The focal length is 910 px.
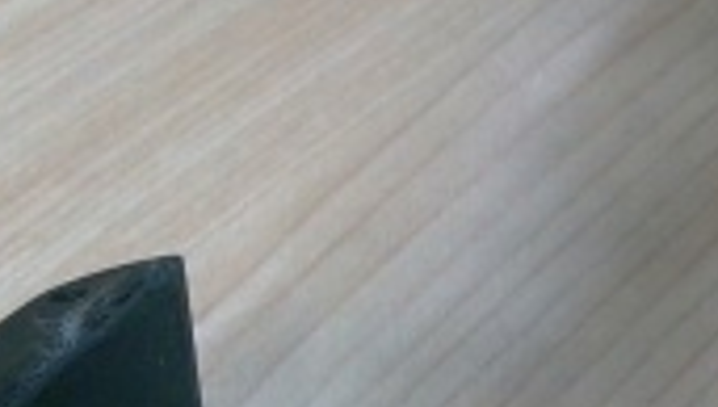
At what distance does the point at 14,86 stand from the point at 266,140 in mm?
50

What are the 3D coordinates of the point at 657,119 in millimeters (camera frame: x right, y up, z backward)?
(51, 15, -152)

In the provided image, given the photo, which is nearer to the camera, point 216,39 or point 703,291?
point 703,291

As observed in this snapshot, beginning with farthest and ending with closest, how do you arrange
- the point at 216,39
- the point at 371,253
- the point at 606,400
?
the point at 216,39
the point at 371,253
the point at 606,400

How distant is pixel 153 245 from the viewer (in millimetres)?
159

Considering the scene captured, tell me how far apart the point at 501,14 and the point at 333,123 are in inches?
1.49

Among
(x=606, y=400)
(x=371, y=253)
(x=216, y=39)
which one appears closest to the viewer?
(x=606, y=400)

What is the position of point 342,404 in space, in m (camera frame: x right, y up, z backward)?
(-0.002, -0.030, -0.137)

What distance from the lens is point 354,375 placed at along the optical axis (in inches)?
5.48

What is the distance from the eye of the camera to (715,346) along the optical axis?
129mm

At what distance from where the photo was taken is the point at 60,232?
0.539ft

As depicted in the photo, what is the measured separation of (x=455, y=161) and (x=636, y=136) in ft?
0.10

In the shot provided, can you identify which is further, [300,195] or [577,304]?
[300,195]

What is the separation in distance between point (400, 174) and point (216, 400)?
0.154ft

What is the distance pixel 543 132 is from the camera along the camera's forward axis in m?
0.16

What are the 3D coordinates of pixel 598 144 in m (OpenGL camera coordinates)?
(0.041, 0.010, -0.152)

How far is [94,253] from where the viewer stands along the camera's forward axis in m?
0.16

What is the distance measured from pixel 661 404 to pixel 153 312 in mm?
76

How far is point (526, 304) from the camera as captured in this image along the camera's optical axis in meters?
0.14

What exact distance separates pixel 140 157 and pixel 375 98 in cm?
4.1

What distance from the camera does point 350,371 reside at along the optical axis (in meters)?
0.14

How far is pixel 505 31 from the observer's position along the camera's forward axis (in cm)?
16.9
